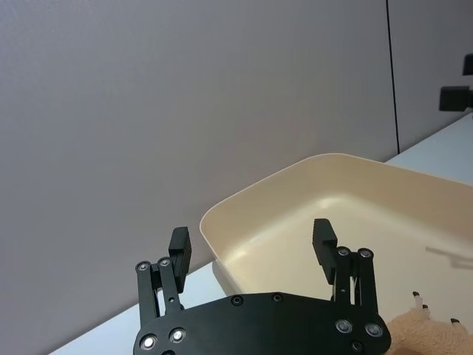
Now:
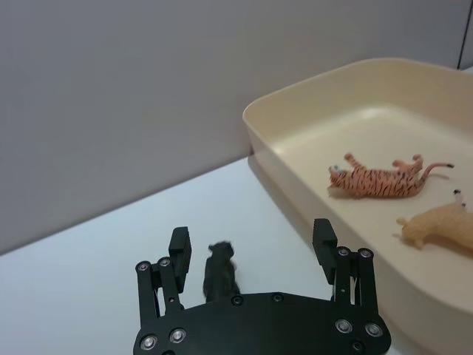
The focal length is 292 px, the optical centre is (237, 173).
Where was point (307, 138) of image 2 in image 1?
[268, 235]
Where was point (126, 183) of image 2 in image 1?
[80, 309]
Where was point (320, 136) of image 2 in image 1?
[281, 232]
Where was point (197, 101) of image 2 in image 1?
[153, 214]
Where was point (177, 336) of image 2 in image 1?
on the gripper
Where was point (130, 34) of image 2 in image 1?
[80, 163]
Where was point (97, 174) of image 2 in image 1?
[46, 305]
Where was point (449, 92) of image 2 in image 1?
[391, 183]
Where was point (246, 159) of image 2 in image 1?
[211, 264]
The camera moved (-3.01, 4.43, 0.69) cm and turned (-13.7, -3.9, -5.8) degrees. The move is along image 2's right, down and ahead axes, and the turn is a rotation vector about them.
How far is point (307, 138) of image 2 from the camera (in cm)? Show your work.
Same point in image 1: (268, 235)
Lens distortion: small
Corrected for the turn = (268, 235) rotated by (13.7, 3.9, 5.8) degrees = (285, 168)
Shift in y = 168 - 138 = 30 px
Pixels from centre = 168 - 173 = -5 px
Depth = (focal length · move down - pixels from centre · move ahead) / shift = (292 · 4.43 - (-5) · 0.69) / 30 = (1293.56 - (-3.45)) / 30 = 1297.01 / 30 = 43.2 cm
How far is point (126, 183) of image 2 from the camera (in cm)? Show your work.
Same point in image 1: (80, 309)
Lens distortion: small
Corrected for the turn = (80, 309) rotated by (13.7, 3.9, 5.8) degrees = (106, 215)
Shift in y = 215 - 183 = 32 px
Pixels from centre = 215 - 173 = 42 px
Depth = (focal length · move down - pixels from centre · move ahead) / shift = (292 · 4.43 - 42 · 0.69) / 32 = (1293.56 - 28.98) / 32 = 1264.58 / 32 = 39.5 cm
